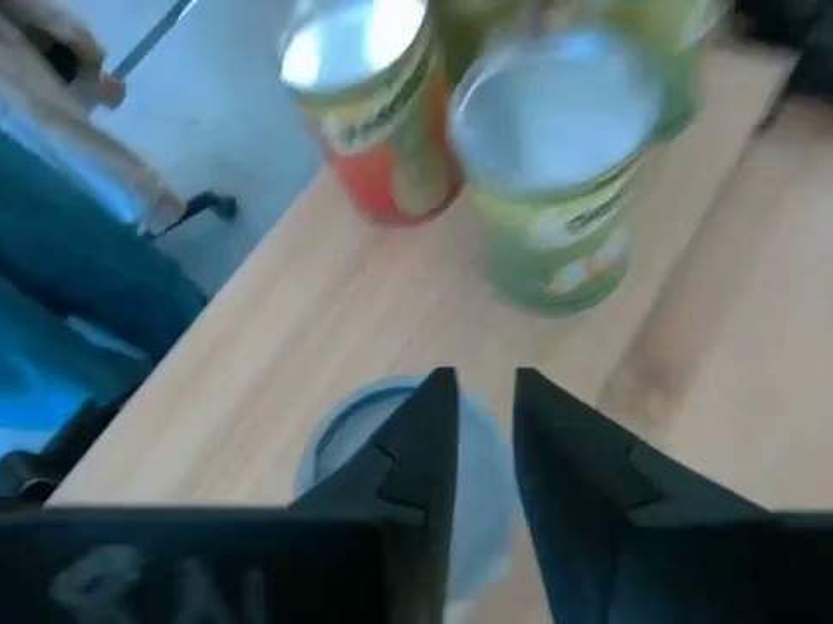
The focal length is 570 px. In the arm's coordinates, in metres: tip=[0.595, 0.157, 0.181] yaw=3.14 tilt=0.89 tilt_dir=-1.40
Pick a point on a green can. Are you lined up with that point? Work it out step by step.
Green can: pixel (559, 181)
Spot straight below the gripper: (532, 533)
Error right in the picture ≈ 0.024 m
Error up in the picture ≈ 0.083 m
Picture right, in the arm's axes = (cos(yaw), sin(yaw)) = (cos(3.14), sin(3.14)) = (-1.000, 0.002)
Picture up, in the arm's axes = (-sin(yaw), cos(yaw)) = (-0.002, -1.000)
Move = error right × picture right + error up × picture up = 0.024 × (-1.000, 0.002) + 0.083 × (-0.002, -1.000) = (-0.024, -0.083) m
Goal = tip + move = (0.595, 0.157) + (-0.024, -0.083) = (0.571, 0.074) m
Length of the move = √((-0.024)² + (-0.083)²) = 0.086 m
Lined up (within 0.02 m)? 0.086 ≥ 0.02, so no
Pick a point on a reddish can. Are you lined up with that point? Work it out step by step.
Reddish can: pixel (379, 122)
Spot straight below the gripper: (532, 533)
Error right in the picture ≈ -0.043 m
Error up in the picture ≈ 0.145 m
Picture right, in the arm's axes = (cos(yaw), sin(yaw)) = (cos(3.14), sin(3.14)) = (-1.000, 0.002)
Picture up, in the arm's axes = (-sin(yaw), cos(yaw)) = (-0.002, -1.000)
Move = error right × picture right + error up × picture up = -0.043 × (-1.000, 0.002) + 0.145 × (-0.002, -1.000) = (0.043, -0.145) m
Goal = tip + move = (0.595, 0.157) + (0.043, -0.145) = (0.638, 0.012) m
Length of the move = √(0.043² + (-0.145)²) = 0.151 m
Lined up (within 0.02 m)? 0.151 ≥ 0.02, so no
